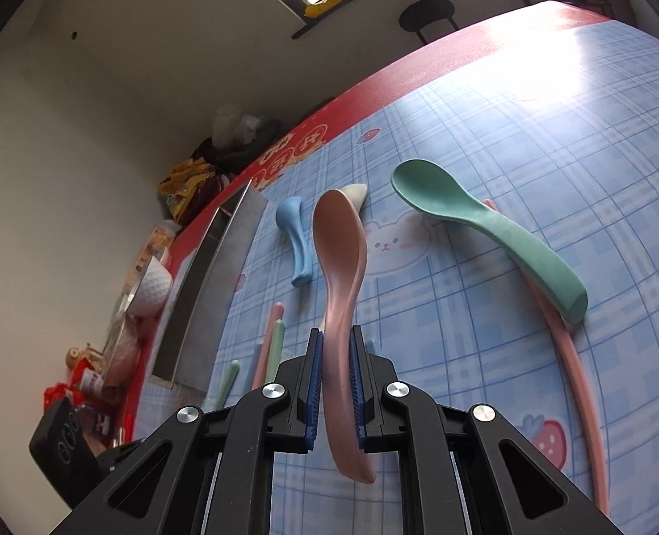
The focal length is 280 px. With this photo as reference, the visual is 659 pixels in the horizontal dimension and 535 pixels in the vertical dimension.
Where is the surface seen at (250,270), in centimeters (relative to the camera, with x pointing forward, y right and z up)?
(29.9, -8.8, -0.3)

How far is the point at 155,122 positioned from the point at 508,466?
161.1cm

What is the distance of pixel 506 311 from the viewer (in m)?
0.107

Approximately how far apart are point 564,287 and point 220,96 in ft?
4.663

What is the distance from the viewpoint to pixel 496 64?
0.671 feet

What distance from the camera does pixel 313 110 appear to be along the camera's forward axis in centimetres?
107.5

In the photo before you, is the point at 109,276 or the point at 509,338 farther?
the point at 109,276

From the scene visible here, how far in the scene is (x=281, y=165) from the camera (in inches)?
17.13

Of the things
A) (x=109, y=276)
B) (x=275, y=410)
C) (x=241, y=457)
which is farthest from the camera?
(x=109, y=276)

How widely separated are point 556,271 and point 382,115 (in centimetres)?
28.4

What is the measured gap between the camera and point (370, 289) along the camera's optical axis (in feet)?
0.561

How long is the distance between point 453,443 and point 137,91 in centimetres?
168.5

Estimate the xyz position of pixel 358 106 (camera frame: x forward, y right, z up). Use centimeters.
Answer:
(36.9, 4.3, 24.6)

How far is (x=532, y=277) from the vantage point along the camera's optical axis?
0.093 metres

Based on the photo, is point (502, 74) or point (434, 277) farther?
point (502, 74)

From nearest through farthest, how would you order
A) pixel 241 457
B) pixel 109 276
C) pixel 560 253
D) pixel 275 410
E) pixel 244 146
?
1. pixel 241 457
2. pixel 275 410
3. pixel 560 253
4. pixel 109 276
5. pixel 244 146

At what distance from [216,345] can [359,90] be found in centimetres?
45.5

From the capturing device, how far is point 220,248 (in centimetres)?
29.0

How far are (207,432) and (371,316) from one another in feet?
0.372

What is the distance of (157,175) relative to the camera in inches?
40.32

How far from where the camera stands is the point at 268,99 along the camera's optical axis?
42.73 inches

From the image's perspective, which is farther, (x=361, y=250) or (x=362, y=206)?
(x=362, y=206)

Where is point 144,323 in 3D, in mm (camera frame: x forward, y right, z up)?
(560, -456, -136)
